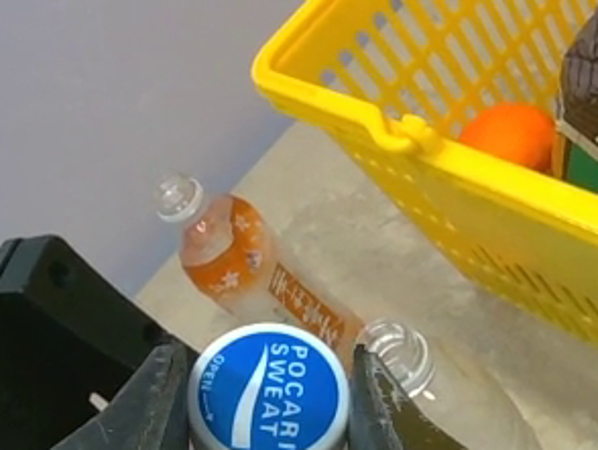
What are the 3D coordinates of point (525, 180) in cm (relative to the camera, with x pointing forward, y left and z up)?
(31.5, -8.8, 1.7)

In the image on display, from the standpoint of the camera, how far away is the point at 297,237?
73.0 centimetres

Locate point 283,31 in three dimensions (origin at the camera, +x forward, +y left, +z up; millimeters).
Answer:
(466, 9, 110)

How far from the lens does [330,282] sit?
674 millimetres

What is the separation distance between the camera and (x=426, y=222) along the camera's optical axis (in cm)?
50.7

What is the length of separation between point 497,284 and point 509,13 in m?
0.180

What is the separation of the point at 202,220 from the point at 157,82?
33.0cm

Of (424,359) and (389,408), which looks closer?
(389,408)

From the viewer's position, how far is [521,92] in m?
0.569

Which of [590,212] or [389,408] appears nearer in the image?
[389,408]

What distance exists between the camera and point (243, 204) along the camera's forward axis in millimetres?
517

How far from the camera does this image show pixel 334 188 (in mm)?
744

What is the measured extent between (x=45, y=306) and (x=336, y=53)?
1.033 feet

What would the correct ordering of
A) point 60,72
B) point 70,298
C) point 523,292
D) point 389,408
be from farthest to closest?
point 60,72 > point 523,292 > point 70,298 > point 389,408

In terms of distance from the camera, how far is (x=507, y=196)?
32.1 centimetres

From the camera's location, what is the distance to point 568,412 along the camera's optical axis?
0.498 meters

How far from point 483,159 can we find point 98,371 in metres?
0.187

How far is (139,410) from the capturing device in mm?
105

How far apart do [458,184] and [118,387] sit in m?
0.183

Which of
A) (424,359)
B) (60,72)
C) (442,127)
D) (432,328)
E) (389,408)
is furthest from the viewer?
(60,72)

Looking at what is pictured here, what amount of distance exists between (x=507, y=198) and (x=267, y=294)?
0.215 meters

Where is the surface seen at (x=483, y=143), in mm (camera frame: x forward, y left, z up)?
(516, -117, 51)

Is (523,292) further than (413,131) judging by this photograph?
Yes
